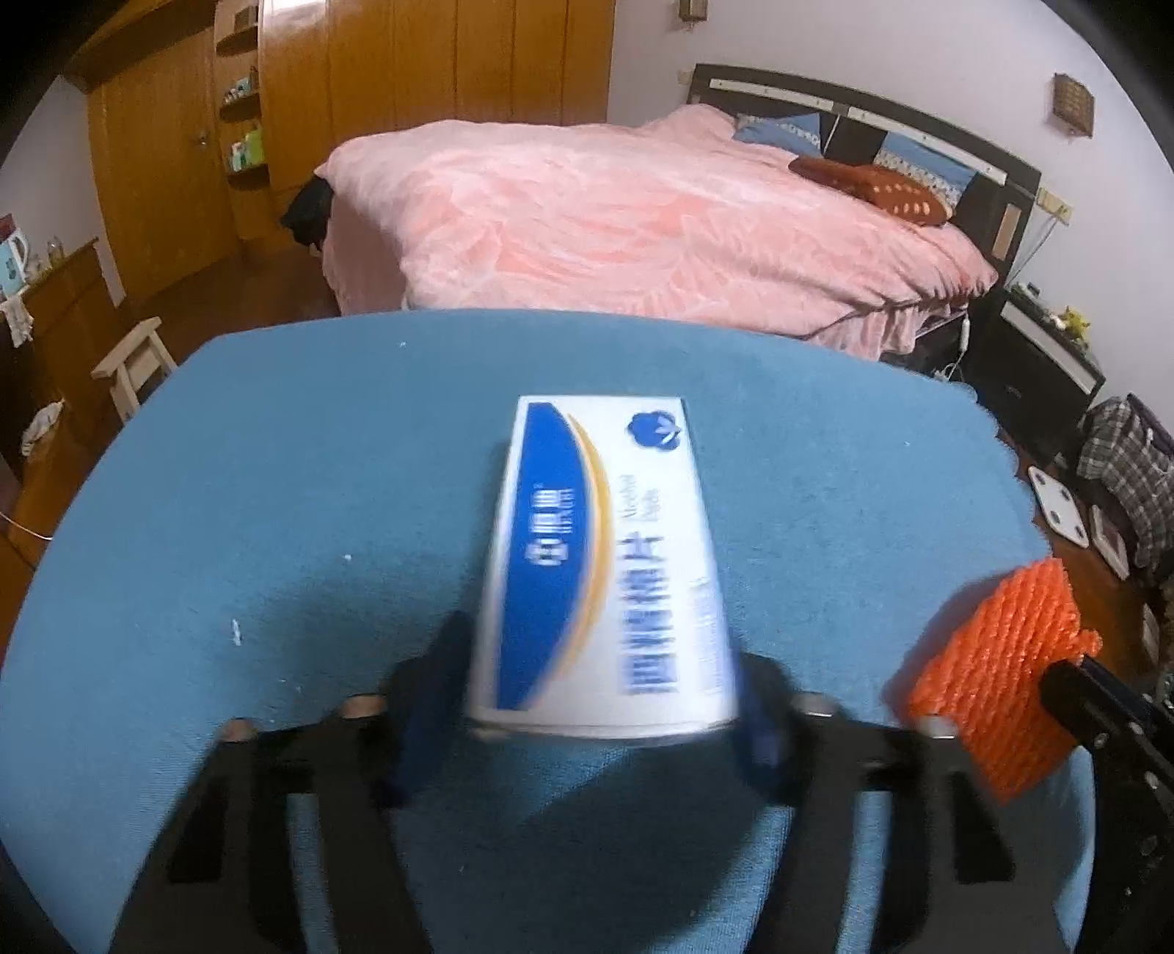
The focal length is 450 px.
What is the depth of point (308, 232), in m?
1.106
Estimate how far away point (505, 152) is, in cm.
40.9
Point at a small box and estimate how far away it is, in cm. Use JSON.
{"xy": [601, 627], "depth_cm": 9.6}
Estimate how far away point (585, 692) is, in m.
0.087
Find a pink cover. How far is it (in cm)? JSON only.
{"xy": [679, 220], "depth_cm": 40.0}
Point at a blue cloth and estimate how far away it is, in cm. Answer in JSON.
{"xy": [303, 488], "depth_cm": 15.5}
